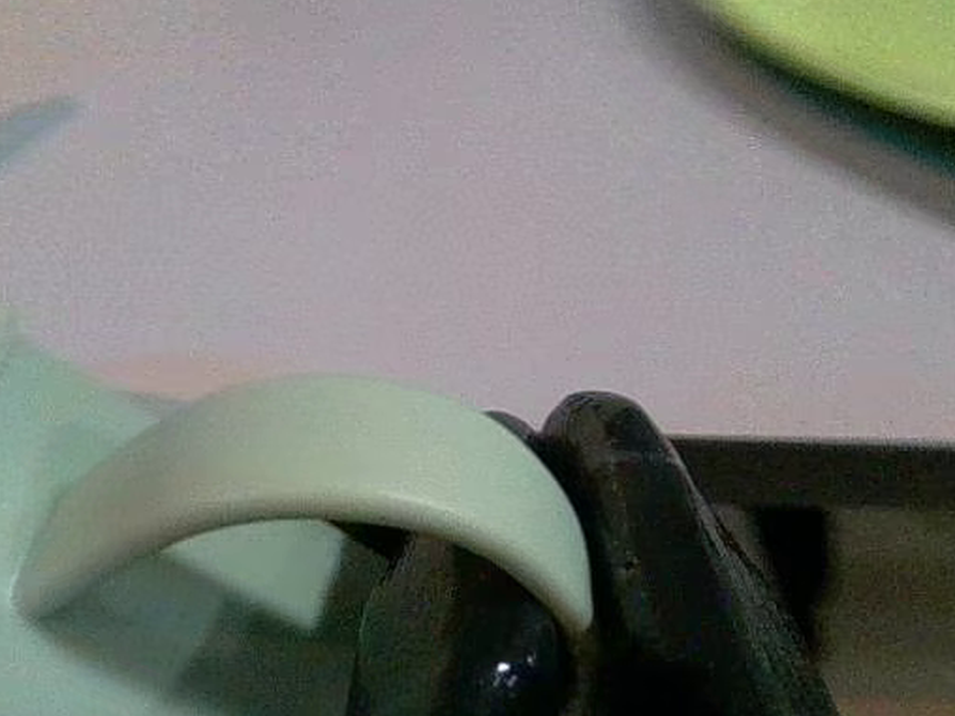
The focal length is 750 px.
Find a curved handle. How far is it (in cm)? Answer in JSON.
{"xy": [303, 468], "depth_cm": 5.9}
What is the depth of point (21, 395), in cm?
7.7
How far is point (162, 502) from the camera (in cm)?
6.1
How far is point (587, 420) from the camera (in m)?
0.084
